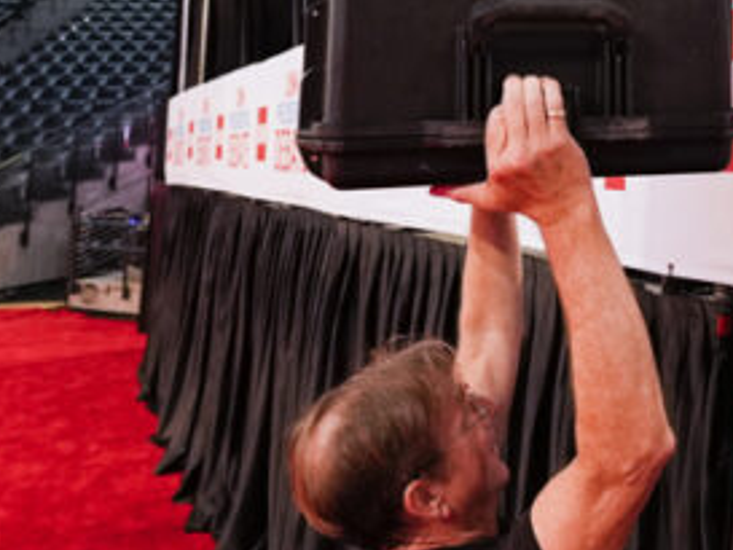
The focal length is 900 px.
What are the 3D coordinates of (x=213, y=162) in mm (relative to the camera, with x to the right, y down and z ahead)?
(-794, -638, 5343)

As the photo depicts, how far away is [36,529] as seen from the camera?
4366mm

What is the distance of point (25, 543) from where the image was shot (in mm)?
4206

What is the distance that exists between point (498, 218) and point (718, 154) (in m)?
0.46

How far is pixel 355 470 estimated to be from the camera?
103cm

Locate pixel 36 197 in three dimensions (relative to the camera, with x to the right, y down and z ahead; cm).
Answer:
(-380, -96, 1201)

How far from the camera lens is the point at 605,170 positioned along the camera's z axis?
840mm

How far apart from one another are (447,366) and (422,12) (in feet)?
1.56

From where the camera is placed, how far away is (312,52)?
93cm

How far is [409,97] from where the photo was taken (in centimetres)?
81

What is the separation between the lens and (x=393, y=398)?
1.04 meters

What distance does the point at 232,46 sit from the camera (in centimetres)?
637

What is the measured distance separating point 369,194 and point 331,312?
50cm

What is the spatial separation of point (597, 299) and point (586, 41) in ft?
0.80

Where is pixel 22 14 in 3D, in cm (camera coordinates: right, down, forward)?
(-553, -442, 1673)

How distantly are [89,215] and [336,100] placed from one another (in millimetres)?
10808

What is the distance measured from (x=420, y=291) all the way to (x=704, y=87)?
5.82 ft

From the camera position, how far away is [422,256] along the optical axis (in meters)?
2.62
